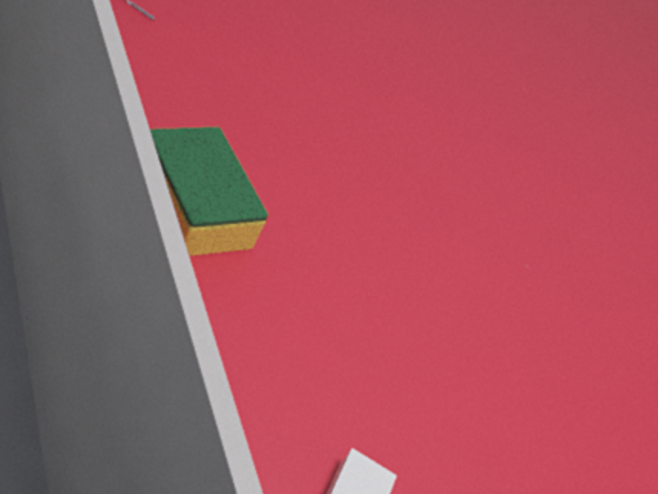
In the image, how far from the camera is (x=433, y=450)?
0.578 meters

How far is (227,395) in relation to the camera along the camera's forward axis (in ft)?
0.883

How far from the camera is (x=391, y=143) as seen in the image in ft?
2.603

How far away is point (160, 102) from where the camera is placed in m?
0.708

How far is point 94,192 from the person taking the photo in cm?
37.8

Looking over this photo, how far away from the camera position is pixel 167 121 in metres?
0.695

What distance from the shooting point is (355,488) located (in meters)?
0.513

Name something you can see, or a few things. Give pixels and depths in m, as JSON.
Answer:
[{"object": "sponge", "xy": [209, 189], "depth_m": 0.606}]
